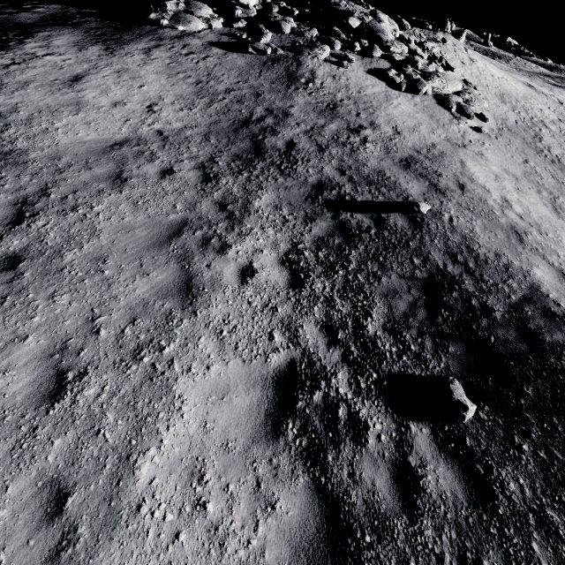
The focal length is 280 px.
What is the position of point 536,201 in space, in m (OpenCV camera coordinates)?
(9.29, -2.96, 10.34)

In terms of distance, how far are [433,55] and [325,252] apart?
18692 millimetres

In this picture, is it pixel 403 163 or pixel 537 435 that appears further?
pixel 403 163

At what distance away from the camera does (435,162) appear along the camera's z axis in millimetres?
10391

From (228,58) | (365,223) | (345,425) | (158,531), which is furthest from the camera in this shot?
(228,58)

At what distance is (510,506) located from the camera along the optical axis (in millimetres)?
3680

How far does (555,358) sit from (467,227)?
386 cm

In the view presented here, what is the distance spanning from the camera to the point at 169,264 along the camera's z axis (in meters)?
5.46

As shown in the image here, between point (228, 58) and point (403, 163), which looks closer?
point (403, 163)

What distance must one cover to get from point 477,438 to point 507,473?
495 mm

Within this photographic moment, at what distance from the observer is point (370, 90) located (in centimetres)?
1325

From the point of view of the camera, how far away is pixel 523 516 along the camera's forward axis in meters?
3.62

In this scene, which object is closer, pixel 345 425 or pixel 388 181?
pixel 345 425

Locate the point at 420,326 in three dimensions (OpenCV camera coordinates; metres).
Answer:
(2.78, 0.88, 5.69)

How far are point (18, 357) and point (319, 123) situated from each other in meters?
10.9

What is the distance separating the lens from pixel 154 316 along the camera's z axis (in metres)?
4.64

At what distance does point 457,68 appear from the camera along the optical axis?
17.9 meters

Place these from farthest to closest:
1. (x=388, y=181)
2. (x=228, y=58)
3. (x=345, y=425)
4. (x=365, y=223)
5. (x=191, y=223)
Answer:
(x=228, y=58) > (x=388, y=181) > (x=365, y=223) > (x=191, y=223) > (x=345, y=425)

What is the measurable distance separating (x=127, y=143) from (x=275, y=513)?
9.43 metres

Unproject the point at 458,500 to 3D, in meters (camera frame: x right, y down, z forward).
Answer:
(2.29, 2.83, 3.67)

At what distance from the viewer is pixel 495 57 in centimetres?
6138

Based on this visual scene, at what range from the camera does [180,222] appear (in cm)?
635

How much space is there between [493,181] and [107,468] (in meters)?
13.5
